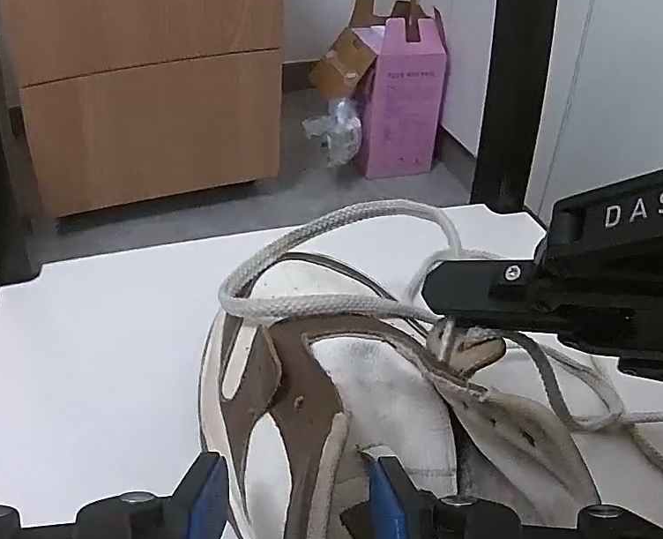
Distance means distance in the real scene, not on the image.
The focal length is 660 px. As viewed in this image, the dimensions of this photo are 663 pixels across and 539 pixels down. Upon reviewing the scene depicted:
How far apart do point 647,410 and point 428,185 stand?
38.16 inches

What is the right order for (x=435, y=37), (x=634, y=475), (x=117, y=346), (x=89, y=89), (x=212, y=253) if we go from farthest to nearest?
1. (x=435, y=37)
2. (x=89, y=89)
3. (x=212, y=253)
4. (x=117, y=346)
5. (x=634, y=475)

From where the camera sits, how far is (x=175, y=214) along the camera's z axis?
1116 millimetres

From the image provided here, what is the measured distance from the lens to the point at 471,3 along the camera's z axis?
1054 millimetres

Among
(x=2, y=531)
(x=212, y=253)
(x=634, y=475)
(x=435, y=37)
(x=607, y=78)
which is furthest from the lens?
(x=435, y=37)

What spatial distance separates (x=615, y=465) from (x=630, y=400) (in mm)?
45

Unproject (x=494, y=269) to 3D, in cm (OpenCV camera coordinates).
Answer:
(5.3, 0.0, 21.4)

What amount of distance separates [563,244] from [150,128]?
3.009 feet

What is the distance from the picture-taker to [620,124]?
2.615 ft

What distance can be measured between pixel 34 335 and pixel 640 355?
287mm

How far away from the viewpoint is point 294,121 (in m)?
1.273

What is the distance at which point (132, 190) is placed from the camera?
1.043 metres

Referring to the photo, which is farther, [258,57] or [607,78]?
[258,57]

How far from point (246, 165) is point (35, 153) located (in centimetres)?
35.1

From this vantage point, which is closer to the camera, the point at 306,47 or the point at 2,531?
the point at 2,531

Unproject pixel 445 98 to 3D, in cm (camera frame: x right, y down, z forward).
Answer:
(21.4, -32.0, 119.5)

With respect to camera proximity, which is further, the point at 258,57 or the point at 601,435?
the point at 258,57

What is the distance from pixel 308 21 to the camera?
144.4 cm

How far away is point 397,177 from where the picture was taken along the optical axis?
1.257 metres

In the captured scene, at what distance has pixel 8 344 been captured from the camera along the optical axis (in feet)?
1.040

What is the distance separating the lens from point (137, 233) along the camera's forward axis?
106.8 centimetres

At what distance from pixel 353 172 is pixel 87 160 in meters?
0.500

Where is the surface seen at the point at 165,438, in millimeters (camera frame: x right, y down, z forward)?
(-73, 74, 277)
